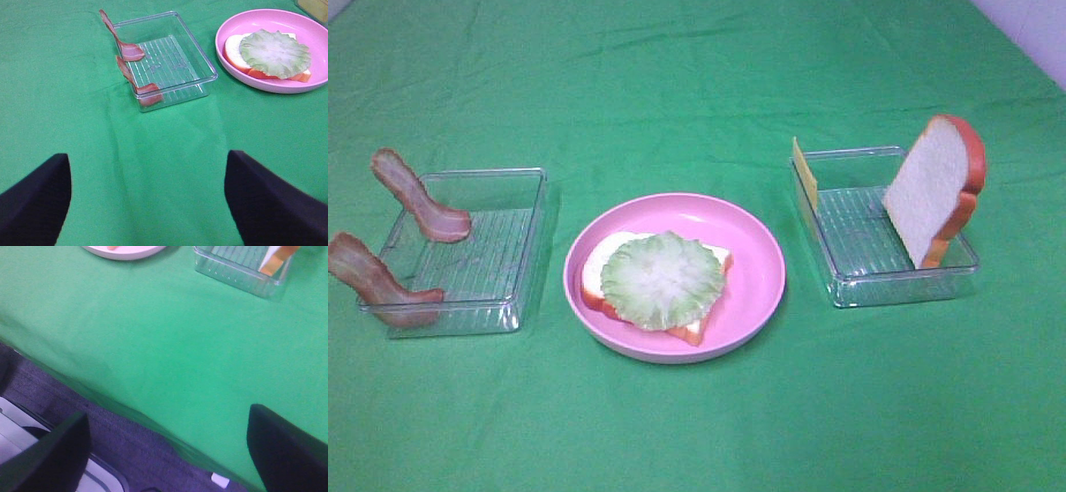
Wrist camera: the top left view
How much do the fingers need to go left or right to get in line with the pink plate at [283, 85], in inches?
Probably 8.5 inches to the right.
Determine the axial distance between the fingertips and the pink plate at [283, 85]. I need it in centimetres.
Approximately 30.7 centimetres.
